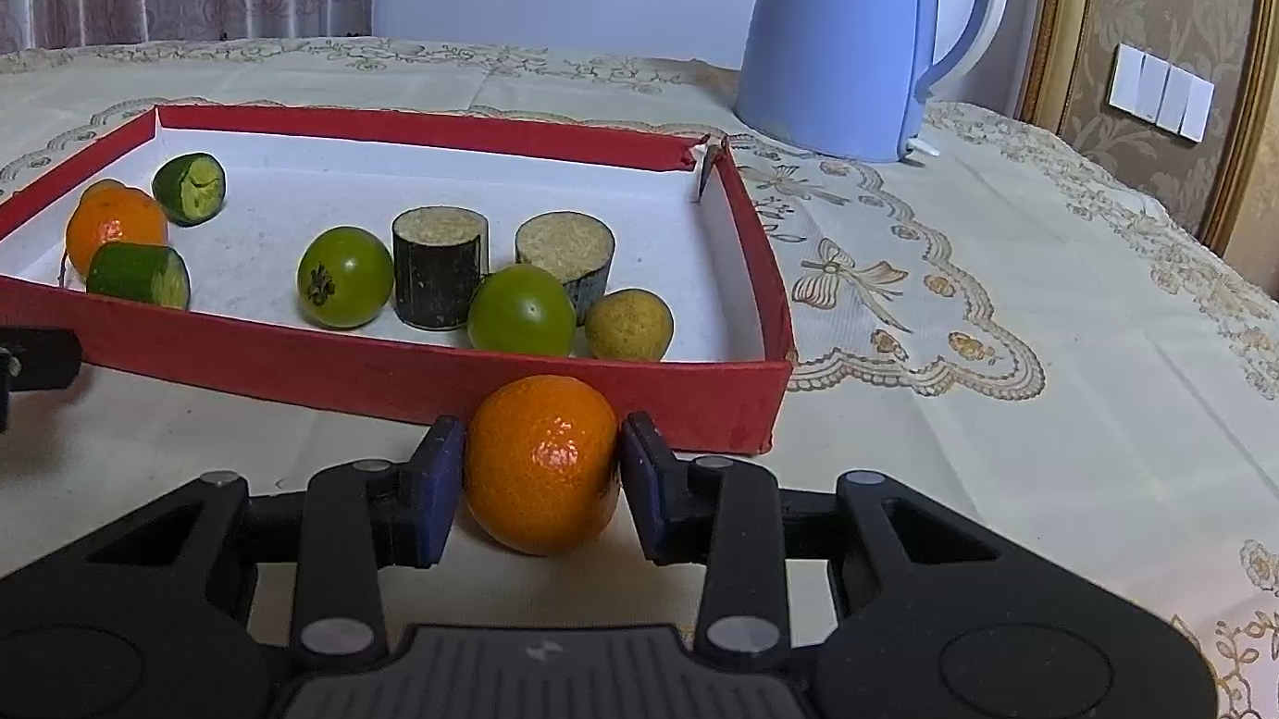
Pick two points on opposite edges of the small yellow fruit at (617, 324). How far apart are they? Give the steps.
Actual size ≈ 2.9 cm
Opposite edges: (584, 324), (674, 324)
Size in pixels = 674 − 584 = 90 px
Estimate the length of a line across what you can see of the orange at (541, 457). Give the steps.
Actual size ≈ 3.9 cm
Opposite edges: (536, 555), (547, 375)
Size in pixels = √((547 − 536)² + (555 − 375)²) = 180 px
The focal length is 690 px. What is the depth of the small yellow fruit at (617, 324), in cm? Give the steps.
Depth = focal length × actual size ÷ size in pixels = 690 × 2.9 ÷ 90 = 22.2 cm
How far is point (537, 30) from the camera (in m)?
1.239
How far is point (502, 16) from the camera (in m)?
1.258
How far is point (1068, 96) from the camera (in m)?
0.726
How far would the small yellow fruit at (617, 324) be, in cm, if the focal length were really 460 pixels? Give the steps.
Depth = focal length × actual size ÷ size in pixels = 460 × 2.9 ÷ 90 = 14.8 cm
